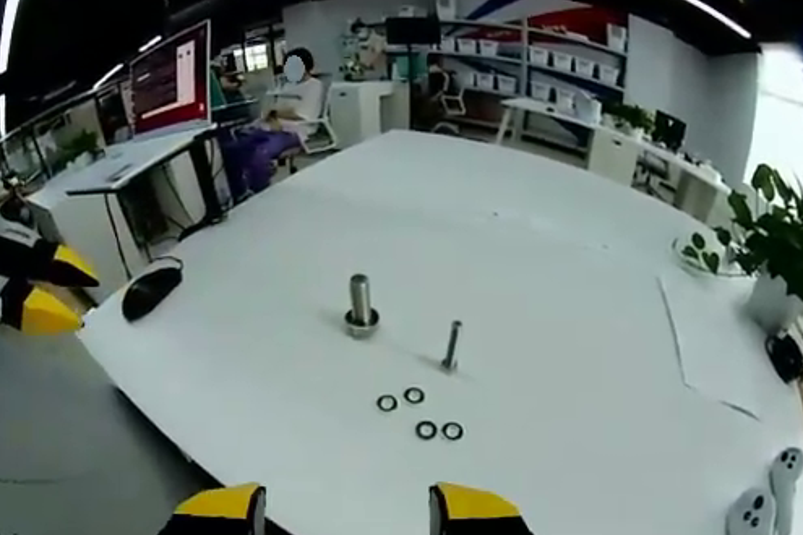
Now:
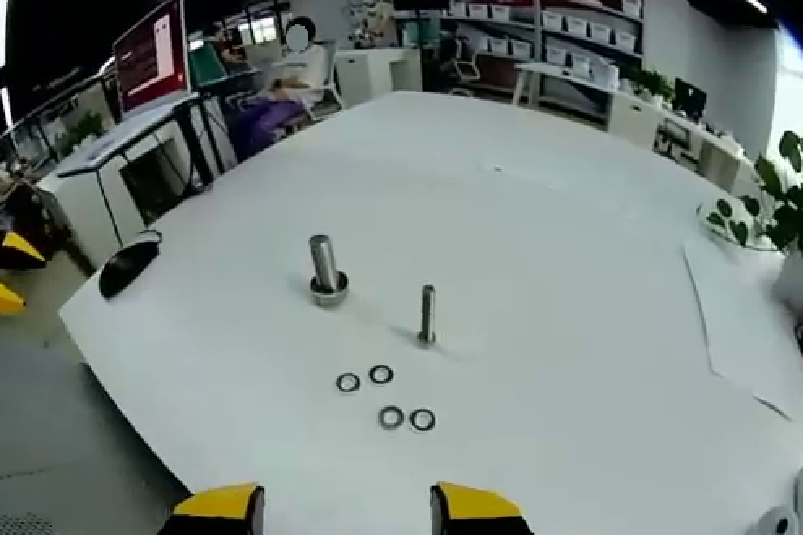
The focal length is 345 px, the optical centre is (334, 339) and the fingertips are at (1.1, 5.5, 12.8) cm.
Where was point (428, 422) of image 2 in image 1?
[457, 433]
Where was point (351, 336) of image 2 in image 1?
[382, 363]
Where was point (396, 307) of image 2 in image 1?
[422, 338]
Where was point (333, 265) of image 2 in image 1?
[368, 301]
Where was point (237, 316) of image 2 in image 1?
[274, 345]
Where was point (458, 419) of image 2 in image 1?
[479, 432]
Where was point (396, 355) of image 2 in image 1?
[425, 380]
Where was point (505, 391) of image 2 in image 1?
[515, 407]
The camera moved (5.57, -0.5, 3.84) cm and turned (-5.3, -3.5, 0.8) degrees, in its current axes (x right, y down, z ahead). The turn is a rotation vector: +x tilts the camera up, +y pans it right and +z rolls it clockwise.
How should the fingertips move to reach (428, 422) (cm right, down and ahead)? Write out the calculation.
In image 1: (457, 433)
Lens distortion: too large to triangulate
Depth by eye ≈ 23.6 cm
Right of the camera ≈ 6.7 cm
Down from the camera ≈ 5.9 cm
Offset = (right, down, depth) - fingertips = (6.7, 5.9, 23.6) - (1.1, 5.5, 12.8) = (5.6, 0.4, 10.8) cm
Between the fingers? no
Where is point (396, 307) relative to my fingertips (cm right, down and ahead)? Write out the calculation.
In image 1: (422, 338)
Lens distortion: small
Without the rotation = (422, 338) rotated by (5.3, 3.5, -0.8) degrees = (445, 304)
Shift in x = 445 - 396 = 49 px
Pixels from centre = 445 - 334 = 111 px
Depth = (focal length × move right - pixels from centre × move ahead) / shift = (345 × 5.57 - 111 × 3.84) / 49 = (1921.65 - 426.24) / 49 = 1495.41 / 49 = 30.5 cm
Right of the camera ≈ 5.6 cm
Down from the camera ≈ -2.9 cm
Offset = (right, down, depth) - fingertips = (5.6, -2.9, 30.5) - (1.1, 5.5, 12.8) = (4.5, -8.4, 17.7) cm
Between the fingers? no
